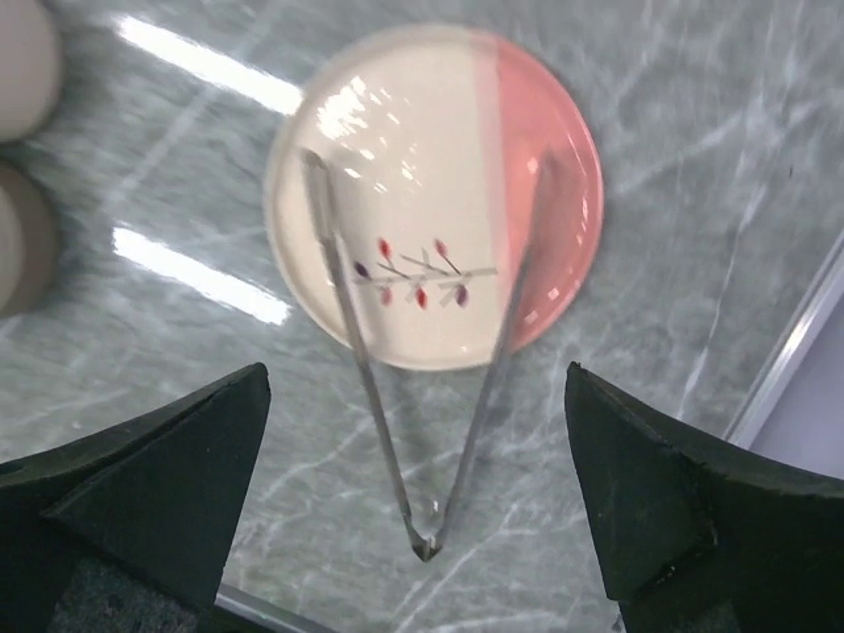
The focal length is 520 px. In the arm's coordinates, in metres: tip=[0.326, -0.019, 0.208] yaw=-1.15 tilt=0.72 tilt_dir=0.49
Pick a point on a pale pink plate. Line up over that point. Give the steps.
Pale pink plate: pixel (431, 119)
Going straight down, the gripper lands at: (444, 296)
Error right in the picture ≈ -0.008 m
Error up in the picture ≈ 0.110 m
Picture right, in the arm's axes = (cos(yaw), sin(yaw)) = (cos(-1.15), sin(-1.15)) = (0.408, -0.913)
Picture up, in the arm's axes = (-sin(yaw), cos(yaw)) = (0.913, 0.408)
Move = error right × picture right + error up × picture up = -0.008 × (0.408, -0.913) + 0.110 × (0.913, 0.408) = (0.097, 0.052) m
Target = tip + move = (0.326, -0.019) + (0.097, 0.052) = (0.423, 0.033) m
Distance to move = √(0.097² + 0.052²) = 0.110 m
Lined up already (within 0.02 m)? 0.110 ≥ 0.02, so no
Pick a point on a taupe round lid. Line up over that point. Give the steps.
Taupe round lid: pixel (28, 224)
Going straight down, the gripper lands at: (444, 296)
Error right in the picture ≈ -0.260 m
Error up in the picture ≈ 0.045 m
Picture right, in the arm's axes = (cos(yaw), sin(yaw)) = (cos(-1.15), sin(-1.15)) = (0.408, -0.913)
Picture up, in the arm's axes = (-sin(yaw), cos(yaw)) = (0.913, 0.408)
Move = error right × picture right + error up × picture up = -0.260 × (0.408, -0.913) + 0.045 × (0.913, 0.408) = (-0.065, 0.256) m
Target = tip + move = (0.326, -0.019) + (-0.065, 0.256) = (0.261, 0.237) m
Distance to move = √((-0.065)² + 0.256²) = 0.264 m
Lined up already (within 0.02 m)? 0.264 ≥ 0.02, so no
